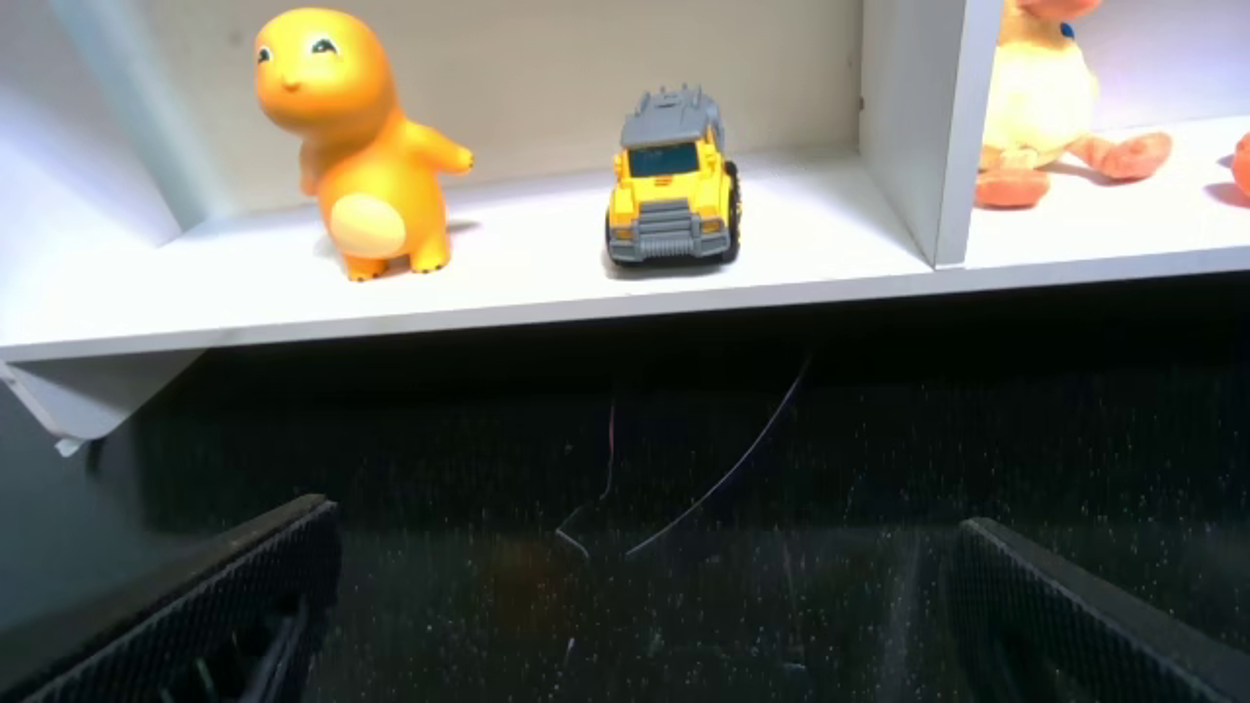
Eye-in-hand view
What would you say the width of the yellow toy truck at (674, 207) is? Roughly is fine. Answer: approx. 58 mm
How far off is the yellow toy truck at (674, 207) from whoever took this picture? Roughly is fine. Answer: approx. 283 mm
